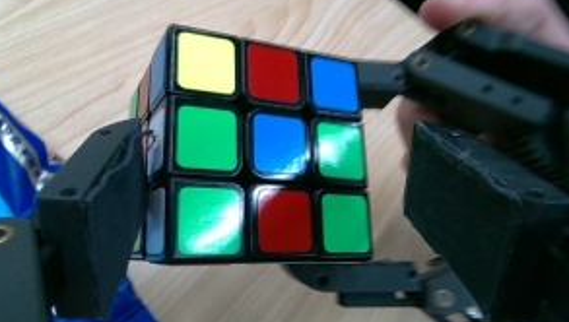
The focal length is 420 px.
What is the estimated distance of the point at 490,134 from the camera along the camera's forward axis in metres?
0.15

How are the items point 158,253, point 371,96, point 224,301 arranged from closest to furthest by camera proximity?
point 158,253
point 371,96
point 224,301

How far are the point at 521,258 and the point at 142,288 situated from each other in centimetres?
16.7

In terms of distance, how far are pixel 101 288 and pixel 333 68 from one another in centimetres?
9.5

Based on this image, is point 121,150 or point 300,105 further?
point 300,105

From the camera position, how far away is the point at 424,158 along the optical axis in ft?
0.31

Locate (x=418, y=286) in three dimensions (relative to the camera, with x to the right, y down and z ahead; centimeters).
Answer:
(4.5, 4.3, 15.2)

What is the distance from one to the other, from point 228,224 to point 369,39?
1.147ft

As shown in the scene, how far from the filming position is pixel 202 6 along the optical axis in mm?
328

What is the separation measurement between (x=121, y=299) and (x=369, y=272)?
0.303 ft

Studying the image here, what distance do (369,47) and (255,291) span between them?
0.26 metres

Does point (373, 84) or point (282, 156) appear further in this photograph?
point (373, 84)

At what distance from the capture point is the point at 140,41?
27.9 centimetres

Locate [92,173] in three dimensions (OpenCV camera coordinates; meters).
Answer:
(-0.035, 0.002, 0.074)

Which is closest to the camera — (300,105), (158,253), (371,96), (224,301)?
(158,253)

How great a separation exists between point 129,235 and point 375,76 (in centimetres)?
9.9

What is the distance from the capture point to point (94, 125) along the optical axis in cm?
23.0

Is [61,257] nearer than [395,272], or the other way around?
[61,257]

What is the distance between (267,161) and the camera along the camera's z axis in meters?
0.10

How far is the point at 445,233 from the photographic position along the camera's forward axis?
3.54 inches

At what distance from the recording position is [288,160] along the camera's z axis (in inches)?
4.49

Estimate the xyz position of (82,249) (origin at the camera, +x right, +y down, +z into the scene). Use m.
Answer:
(-0.034, 0.015, 0.069)

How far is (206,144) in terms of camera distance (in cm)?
9.6
